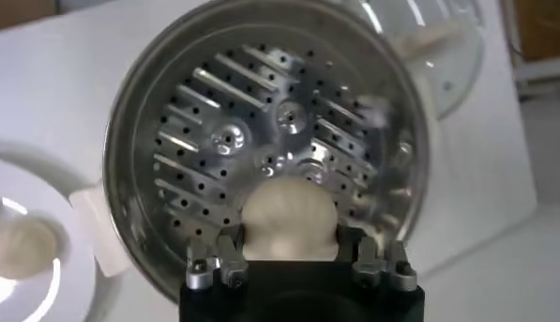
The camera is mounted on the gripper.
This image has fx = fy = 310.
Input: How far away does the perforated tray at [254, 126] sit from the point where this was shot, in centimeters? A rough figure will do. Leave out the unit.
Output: 33
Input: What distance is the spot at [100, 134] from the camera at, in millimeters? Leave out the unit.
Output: 425
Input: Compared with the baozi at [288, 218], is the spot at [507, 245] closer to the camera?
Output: nope
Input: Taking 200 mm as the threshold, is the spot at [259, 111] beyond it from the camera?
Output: yep
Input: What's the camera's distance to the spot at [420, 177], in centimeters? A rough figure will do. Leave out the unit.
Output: 30
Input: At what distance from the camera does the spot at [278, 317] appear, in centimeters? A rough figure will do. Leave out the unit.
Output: 12
